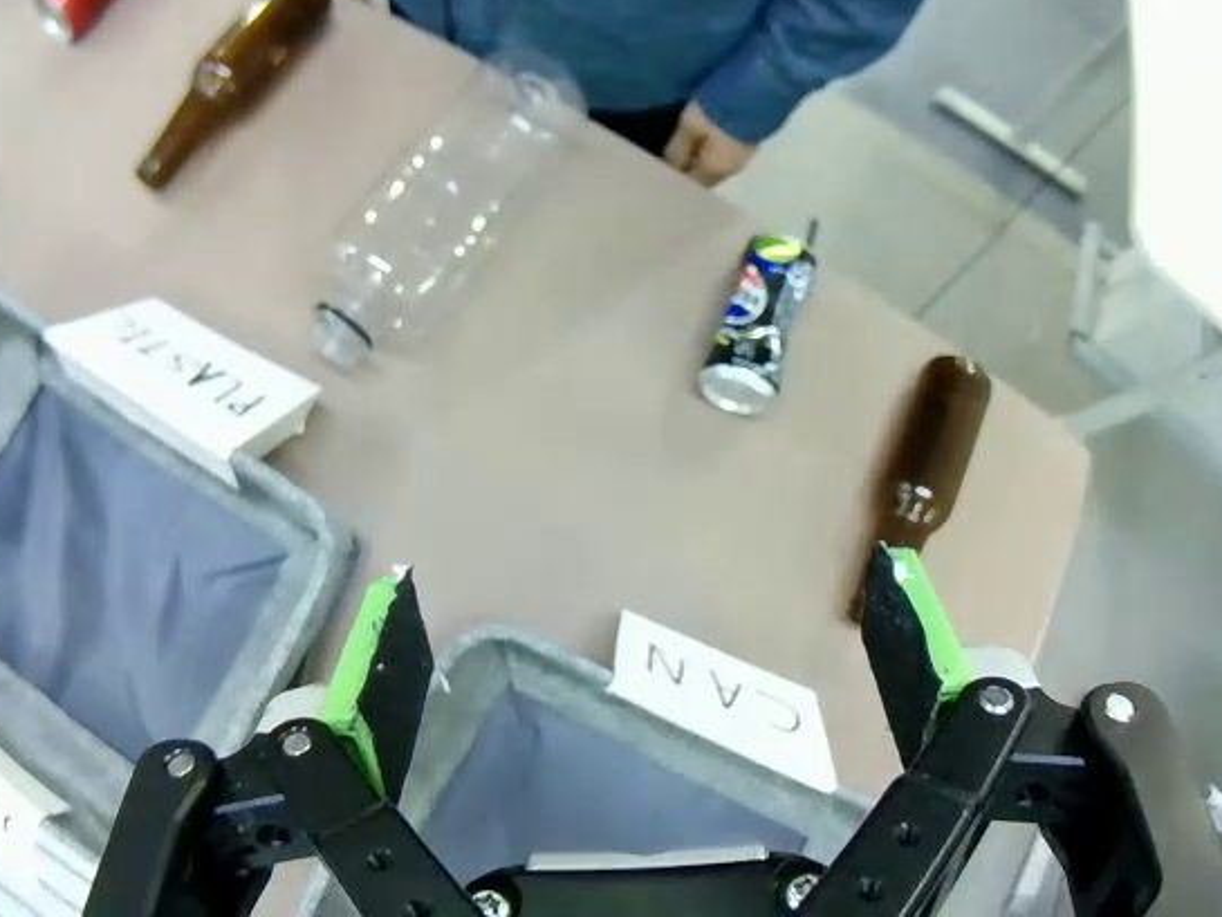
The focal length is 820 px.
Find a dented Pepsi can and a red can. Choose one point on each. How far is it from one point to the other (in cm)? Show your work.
Dented Pepsi can: at (738, 380), depth ~ 49.1 cm
Red can: at (70, 3), depth ~ 48.0 cm
Gap across the image ~ 57.3 cm
Depth gap = 49.1 - 48.0 = 1.1 cm
Straight-line distance = sqrt(gap across the image**2 + depth gap**2) = sqrt(57.3**2 + 1.1**2) = 57.3 cm
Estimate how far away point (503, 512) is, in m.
0.478
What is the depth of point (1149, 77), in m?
0.761
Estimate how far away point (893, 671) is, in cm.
12.4
